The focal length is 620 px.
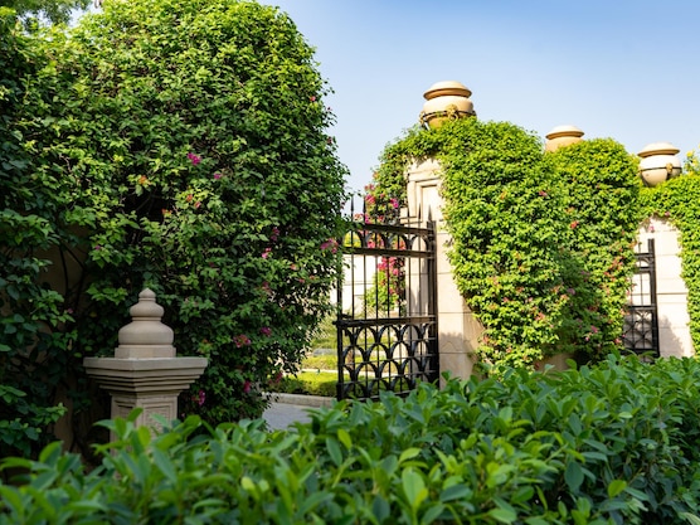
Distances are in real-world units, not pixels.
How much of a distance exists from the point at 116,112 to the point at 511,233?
14.1 ft

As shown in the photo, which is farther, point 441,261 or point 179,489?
point 441,261

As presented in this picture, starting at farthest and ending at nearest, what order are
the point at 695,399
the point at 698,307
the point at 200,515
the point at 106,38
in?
the point at 698,307 → the point at 106,38 → the point at 695,399 → the point at 200,515

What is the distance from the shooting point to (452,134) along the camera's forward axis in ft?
23.5

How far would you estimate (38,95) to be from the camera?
3836mm

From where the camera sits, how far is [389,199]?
7.64 metres

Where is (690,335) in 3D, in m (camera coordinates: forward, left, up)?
(11.01, -6.05, -1.30)

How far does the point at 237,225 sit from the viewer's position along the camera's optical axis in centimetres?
432

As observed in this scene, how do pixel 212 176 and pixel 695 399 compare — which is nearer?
pixel 695 399

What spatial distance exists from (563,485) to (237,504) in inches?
40.3

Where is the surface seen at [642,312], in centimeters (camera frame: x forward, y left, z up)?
(1140, -538, -93)

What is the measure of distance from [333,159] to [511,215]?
2.59 metres

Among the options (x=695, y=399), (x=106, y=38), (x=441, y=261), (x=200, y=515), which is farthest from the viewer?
(x=441, y=261)

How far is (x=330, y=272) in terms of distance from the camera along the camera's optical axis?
4996 millimetres

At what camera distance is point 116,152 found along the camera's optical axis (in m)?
4.12

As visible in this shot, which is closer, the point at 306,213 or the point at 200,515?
the point at 200,515

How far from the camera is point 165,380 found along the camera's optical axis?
146 inches

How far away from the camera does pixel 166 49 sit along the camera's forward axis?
4534mm

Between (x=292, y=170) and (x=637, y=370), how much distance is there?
2.71 meters

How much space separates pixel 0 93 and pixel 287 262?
2.05 meters

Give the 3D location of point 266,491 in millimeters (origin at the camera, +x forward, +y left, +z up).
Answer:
(1302, 176, -481)

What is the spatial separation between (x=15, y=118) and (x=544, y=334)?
5.45m

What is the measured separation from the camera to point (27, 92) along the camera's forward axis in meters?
3.81
